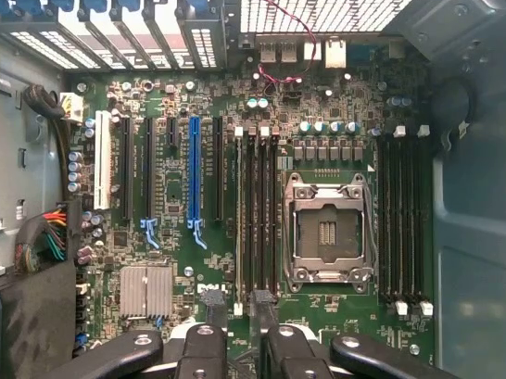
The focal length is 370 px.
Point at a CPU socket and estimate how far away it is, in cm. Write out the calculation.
Location: (325, 230)
Edge pixels: (327, 281), (329, 184)
Size in pixels = √((329 - 327)² + (281 - 184)²) = 97 px
True size ≈ 8.3 cm
Depth = focal length · true size / size in pixels = 370 · 8.3 / 97 = 31.7 cm
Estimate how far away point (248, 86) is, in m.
0.328
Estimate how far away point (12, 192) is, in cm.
26.2
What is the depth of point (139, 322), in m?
0.320
